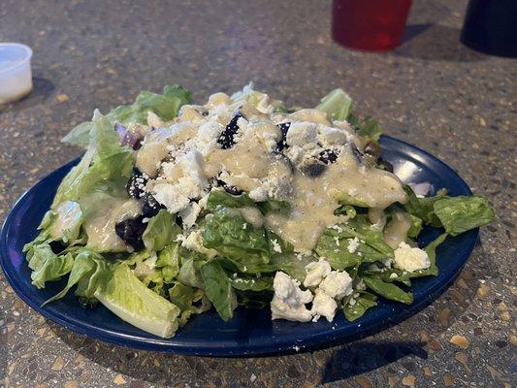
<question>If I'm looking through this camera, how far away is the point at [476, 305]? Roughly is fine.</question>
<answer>About 44cm.</answer>
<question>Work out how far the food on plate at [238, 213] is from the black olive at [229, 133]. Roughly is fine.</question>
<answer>About 5cm.</answer>
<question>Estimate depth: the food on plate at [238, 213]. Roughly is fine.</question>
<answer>About 41cm.</answer>
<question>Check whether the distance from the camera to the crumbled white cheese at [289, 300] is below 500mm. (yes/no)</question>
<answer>Yes.</answer>
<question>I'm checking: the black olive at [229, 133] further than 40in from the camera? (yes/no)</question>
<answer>No.</answer>
